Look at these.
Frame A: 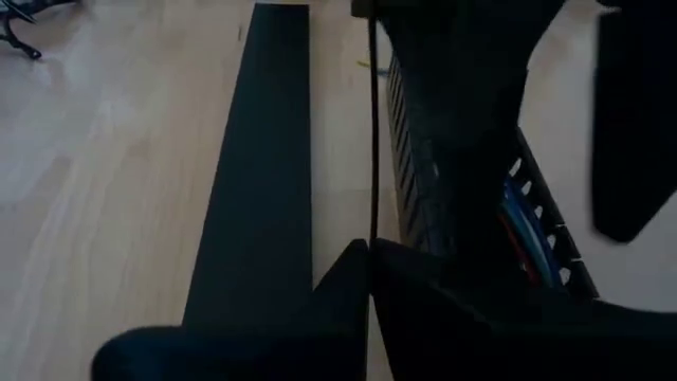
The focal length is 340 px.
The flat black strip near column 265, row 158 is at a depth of 18.4 cm.
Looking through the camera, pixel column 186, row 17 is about 28.9 cm away.
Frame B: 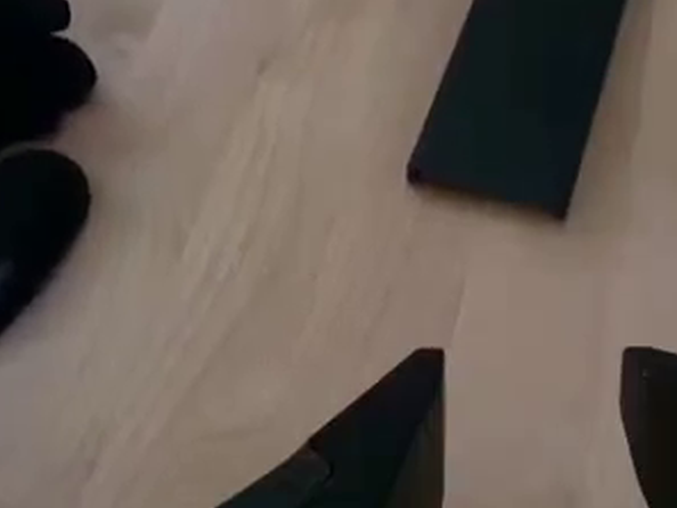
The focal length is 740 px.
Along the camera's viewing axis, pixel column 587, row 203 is 21.2 cm out.
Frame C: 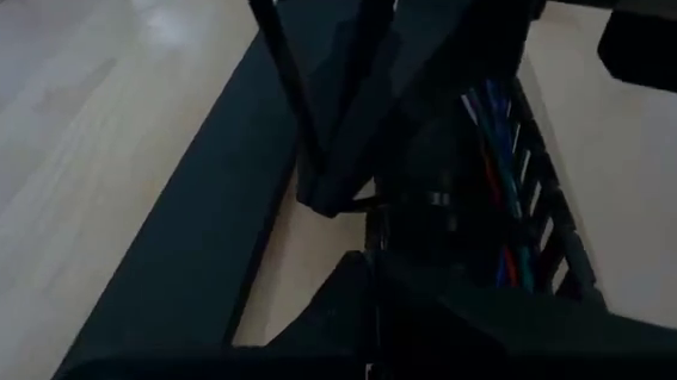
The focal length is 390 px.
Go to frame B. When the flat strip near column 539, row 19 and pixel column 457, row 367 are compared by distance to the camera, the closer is pixel column 457, row 367.
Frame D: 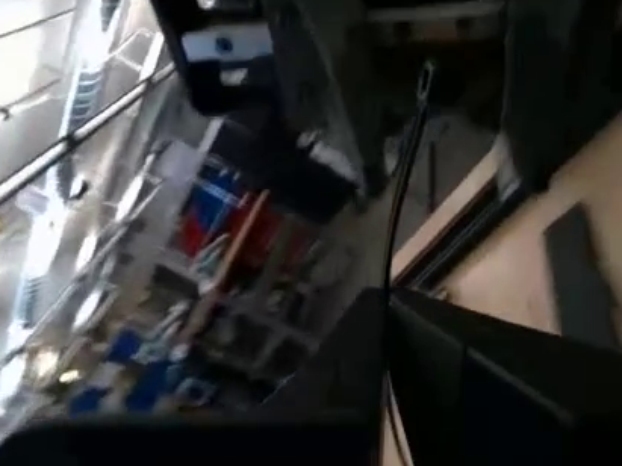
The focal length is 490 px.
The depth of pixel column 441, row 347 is 7.3 cm.
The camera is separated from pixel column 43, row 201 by 485.3 cm.
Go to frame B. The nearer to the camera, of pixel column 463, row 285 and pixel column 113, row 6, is pixel column 463, row 285.
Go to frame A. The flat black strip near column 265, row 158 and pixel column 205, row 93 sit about 8.0 cm from each other.
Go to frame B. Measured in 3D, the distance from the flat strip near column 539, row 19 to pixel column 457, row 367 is 12.4 cm.
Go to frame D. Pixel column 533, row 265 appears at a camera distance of 47.8 cm.
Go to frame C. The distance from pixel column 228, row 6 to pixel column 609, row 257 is 27.7 cm.
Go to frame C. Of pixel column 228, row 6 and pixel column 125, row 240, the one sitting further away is pixel column 228, row 6.
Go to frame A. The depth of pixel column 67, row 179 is 17.4 cm.
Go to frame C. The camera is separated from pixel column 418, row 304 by 7.0 cm.
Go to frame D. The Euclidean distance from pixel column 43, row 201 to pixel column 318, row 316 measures 289.9 cm.
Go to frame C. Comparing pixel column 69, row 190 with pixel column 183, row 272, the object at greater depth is pixel column 69, row 190.
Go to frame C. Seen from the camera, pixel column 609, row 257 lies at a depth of 15.7 cm.
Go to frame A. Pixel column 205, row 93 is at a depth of 22.5 cm.
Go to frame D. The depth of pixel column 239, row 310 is 373.8 cm.
